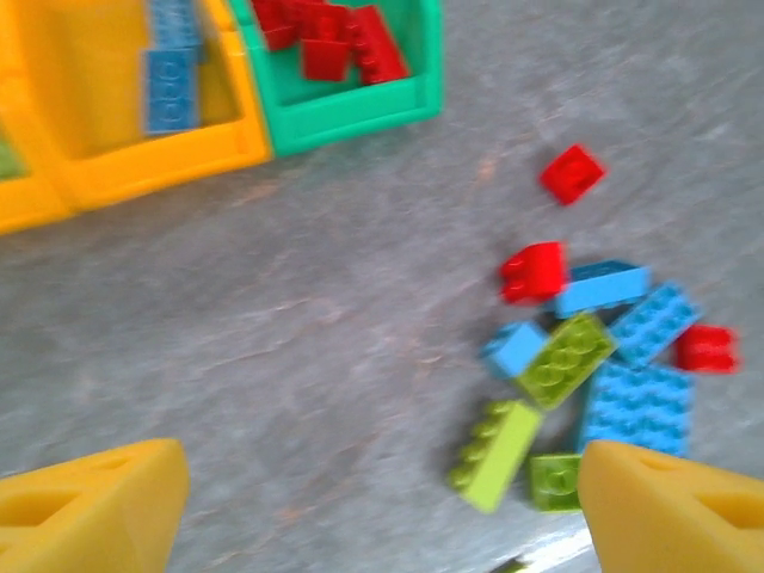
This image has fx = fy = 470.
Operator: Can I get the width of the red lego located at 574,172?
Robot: about 3.7 centimetres
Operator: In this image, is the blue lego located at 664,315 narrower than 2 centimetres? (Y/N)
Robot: N
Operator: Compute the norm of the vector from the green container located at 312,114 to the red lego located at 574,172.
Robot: about 18.9 centimetres
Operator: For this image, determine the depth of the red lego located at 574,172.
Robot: about 33.5 centimetres
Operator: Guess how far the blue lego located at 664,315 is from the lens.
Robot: about 31.8 centimetres
